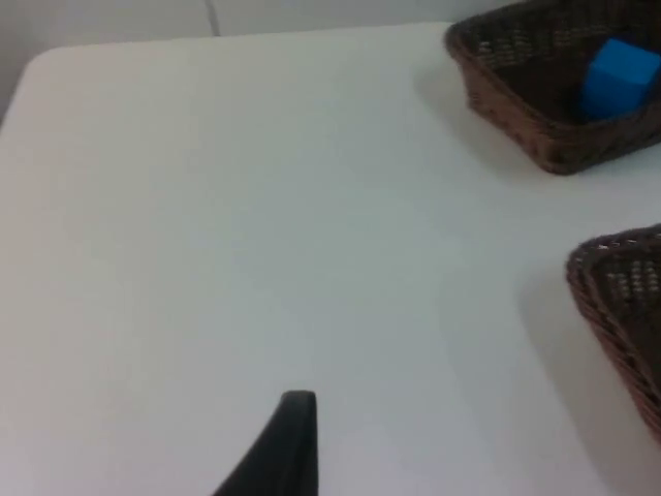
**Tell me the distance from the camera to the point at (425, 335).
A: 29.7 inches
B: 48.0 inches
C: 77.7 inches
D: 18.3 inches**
D

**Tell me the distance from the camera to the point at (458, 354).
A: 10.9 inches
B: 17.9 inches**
B

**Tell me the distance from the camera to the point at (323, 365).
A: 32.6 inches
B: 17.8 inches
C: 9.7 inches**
B

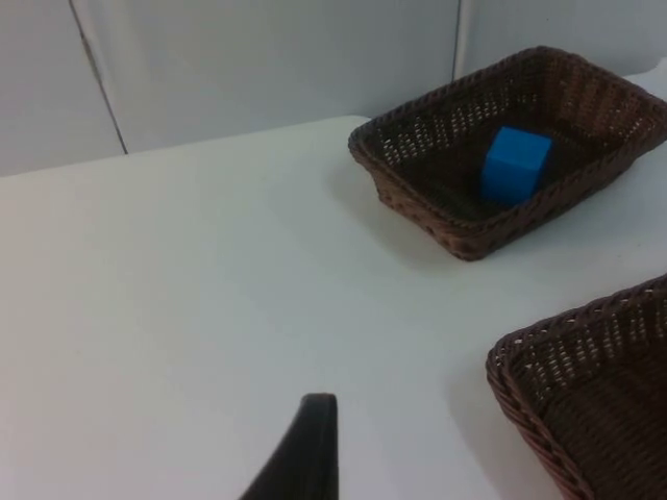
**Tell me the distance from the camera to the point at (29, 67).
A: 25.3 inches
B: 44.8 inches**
A

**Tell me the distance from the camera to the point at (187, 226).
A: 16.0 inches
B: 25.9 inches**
B

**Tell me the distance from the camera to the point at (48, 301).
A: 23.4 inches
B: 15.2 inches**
A

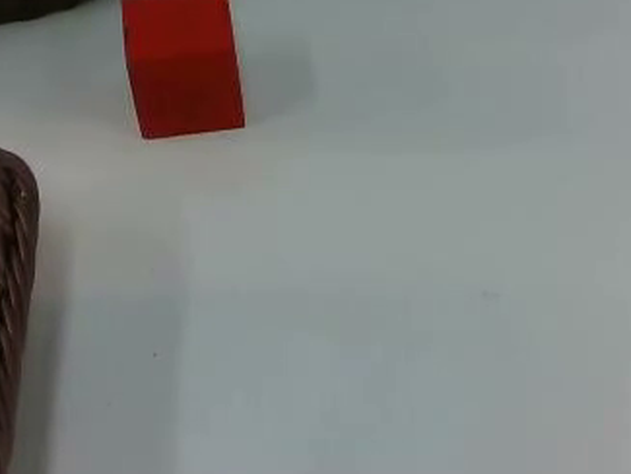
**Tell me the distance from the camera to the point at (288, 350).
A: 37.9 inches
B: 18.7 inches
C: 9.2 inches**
B

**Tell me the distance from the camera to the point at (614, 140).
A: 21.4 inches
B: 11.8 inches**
A

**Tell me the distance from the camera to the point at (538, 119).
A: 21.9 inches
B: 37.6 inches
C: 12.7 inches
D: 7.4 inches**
A

